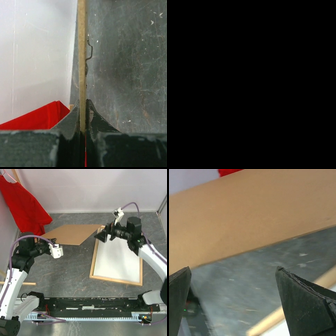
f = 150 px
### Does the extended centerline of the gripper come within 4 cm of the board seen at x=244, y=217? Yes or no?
yes

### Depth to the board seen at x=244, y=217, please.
approximately 21.2 cm

